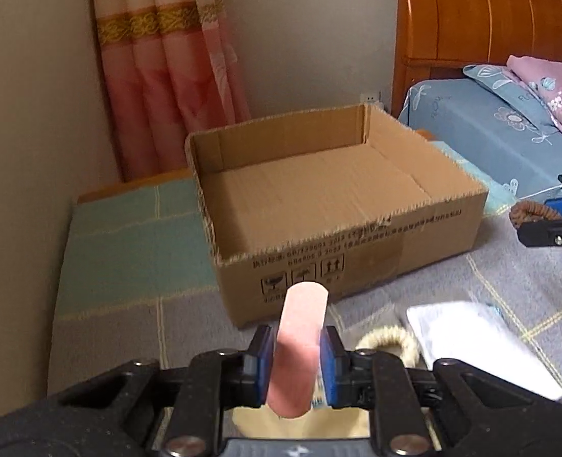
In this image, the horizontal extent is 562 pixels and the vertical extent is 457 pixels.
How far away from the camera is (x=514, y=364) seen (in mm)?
226

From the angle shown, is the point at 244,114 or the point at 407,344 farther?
the point at 244,114

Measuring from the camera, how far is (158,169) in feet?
2.86

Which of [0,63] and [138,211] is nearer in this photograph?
[0,63]

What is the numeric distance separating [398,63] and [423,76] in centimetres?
9.9

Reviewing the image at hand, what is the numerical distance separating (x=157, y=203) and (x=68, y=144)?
0.19 m

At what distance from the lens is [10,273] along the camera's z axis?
0.905 feet

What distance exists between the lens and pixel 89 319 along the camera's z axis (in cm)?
31.8

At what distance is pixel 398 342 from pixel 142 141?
2.483 ft

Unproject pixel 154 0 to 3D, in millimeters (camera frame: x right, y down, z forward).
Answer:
(-273, -488, 676)

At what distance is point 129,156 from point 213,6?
402 millimetres

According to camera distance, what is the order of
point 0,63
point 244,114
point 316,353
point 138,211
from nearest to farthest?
point 316,353
point 0,63
point 138,211
point 244,114

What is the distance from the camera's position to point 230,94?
910 millimetres

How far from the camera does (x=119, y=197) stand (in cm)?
47.3

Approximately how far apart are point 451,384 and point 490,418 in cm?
1.8

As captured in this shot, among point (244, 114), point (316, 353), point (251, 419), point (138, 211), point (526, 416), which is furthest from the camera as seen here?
point (244, 114)

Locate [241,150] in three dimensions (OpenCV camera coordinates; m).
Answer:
(-0.051, -0.100, 0.478)

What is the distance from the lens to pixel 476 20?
1085 millimetres

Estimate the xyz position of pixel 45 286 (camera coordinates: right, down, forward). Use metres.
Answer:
(-0.248, 0.057, 0.342)

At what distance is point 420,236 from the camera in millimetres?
312

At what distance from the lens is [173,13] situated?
2.303ft

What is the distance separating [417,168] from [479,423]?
1.296ft

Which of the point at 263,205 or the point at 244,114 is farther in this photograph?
the point at 244,114
